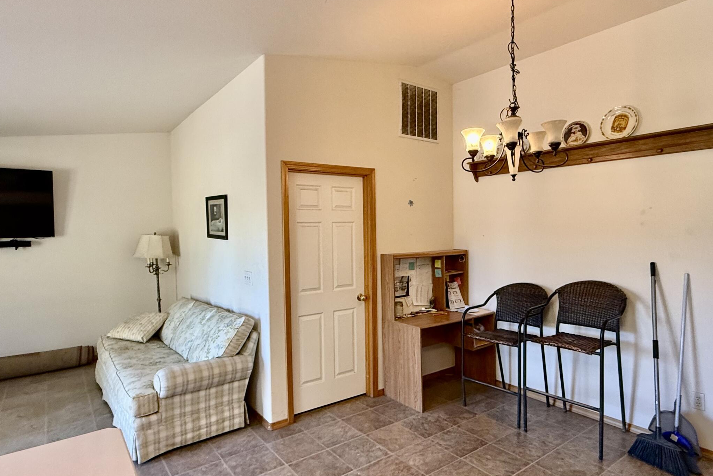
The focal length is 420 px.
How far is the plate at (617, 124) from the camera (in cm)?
318.2
